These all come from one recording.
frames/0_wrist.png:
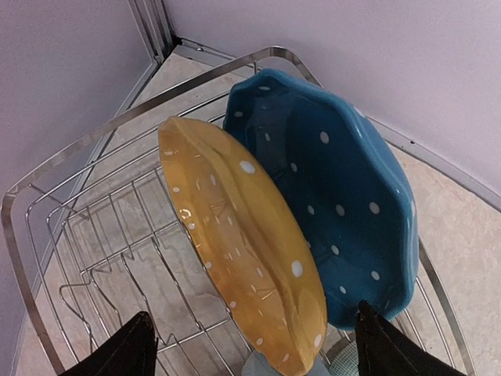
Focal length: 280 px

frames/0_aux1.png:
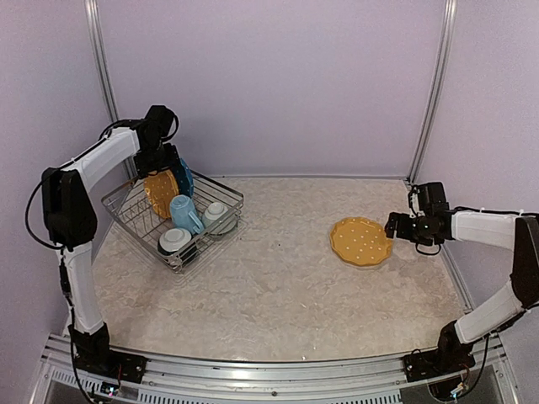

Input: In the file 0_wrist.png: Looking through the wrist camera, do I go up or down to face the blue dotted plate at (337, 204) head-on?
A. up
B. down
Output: A
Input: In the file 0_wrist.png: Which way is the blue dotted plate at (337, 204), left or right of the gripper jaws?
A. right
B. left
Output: A
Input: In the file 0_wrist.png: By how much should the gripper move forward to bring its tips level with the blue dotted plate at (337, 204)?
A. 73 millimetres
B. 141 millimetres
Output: A
